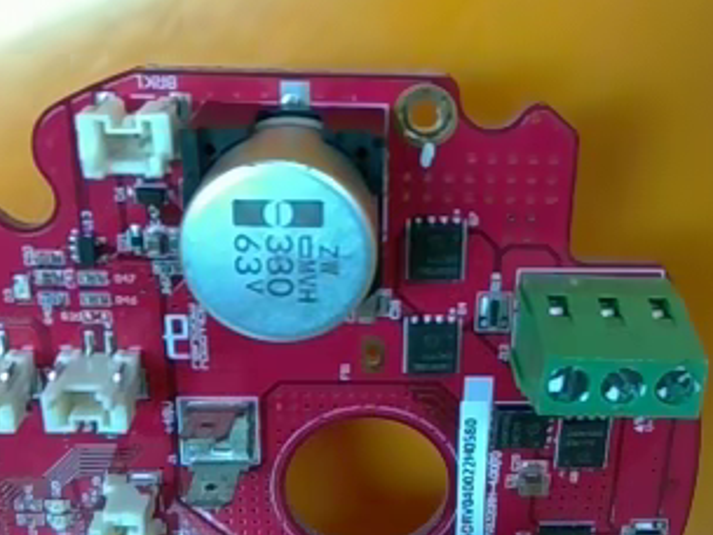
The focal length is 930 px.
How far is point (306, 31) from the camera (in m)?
0.107
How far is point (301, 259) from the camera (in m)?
0.082
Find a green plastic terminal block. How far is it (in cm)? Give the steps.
Position in the image: (608, 346)
Opposite edges: (512, 341), (702, 347)
Apparent size = sqrt((702 - 512)^2 + (347 - 341)^2) = 190 px
Actual size: about 1.9 cm
Distance from the camera = focal length * actual size / apparent size = 930 * 1.9 / 190 = 9.3 cm
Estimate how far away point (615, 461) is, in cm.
10.2
